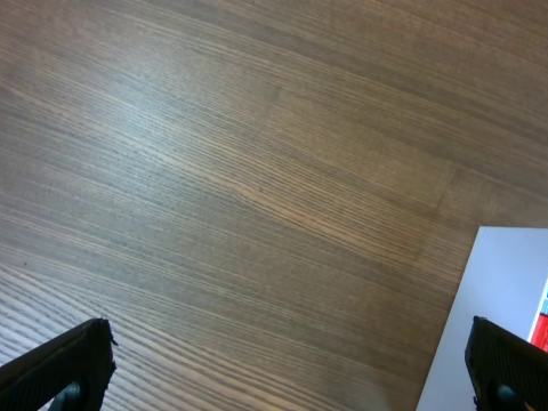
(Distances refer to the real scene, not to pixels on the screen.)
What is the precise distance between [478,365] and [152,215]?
0.264 metres

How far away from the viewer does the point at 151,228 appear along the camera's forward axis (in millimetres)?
303

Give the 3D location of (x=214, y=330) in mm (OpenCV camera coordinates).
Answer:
(-48, 101, 300)

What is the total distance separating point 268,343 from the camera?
0.300 metres

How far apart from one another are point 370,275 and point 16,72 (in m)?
0.332

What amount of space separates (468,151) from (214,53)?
23.1 cm

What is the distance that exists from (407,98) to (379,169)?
66mm

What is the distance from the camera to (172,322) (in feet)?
0.985

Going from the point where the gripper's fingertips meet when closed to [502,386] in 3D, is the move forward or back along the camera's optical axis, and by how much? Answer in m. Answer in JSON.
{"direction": "back", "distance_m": 0.017}

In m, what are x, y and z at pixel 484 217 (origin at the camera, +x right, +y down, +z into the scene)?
(0.180, 0.010, 0.307)

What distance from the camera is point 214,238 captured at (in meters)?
0.303

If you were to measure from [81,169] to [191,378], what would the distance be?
18.9cm

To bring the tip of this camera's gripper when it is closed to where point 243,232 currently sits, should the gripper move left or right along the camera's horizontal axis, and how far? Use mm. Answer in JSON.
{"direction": "left", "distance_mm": 28}

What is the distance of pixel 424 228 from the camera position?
306 millimetres

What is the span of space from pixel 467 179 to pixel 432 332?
5.23 inches

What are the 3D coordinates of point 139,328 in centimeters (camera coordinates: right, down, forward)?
(-10.7, 9.8, 30.0)

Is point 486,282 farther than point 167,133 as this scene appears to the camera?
No

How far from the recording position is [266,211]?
1.001 feet

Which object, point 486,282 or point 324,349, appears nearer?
point 486,282

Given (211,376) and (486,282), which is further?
(211,376)

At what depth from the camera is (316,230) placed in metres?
0.305

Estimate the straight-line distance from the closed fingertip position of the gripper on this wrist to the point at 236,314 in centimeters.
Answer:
21.5

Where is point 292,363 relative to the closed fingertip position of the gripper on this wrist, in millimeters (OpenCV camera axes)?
(12, 95, 205)

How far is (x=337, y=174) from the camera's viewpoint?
1.008ft

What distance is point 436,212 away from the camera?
12.07 inches
